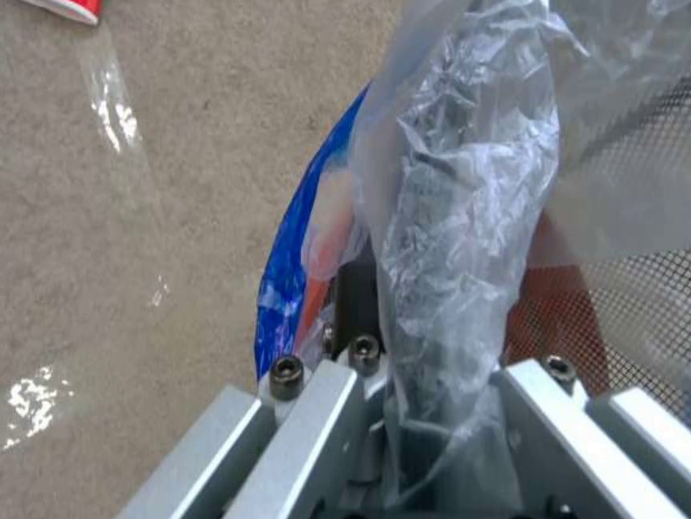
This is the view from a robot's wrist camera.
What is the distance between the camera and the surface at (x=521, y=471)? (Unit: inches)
3.3 in
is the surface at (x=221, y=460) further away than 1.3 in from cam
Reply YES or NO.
YES
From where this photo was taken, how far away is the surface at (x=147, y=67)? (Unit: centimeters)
51.2 cm
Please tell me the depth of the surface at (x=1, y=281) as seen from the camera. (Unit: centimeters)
39.0 cm
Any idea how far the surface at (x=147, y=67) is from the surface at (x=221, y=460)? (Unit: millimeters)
542 mm
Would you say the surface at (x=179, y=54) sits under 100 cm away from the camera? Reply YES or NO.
YES
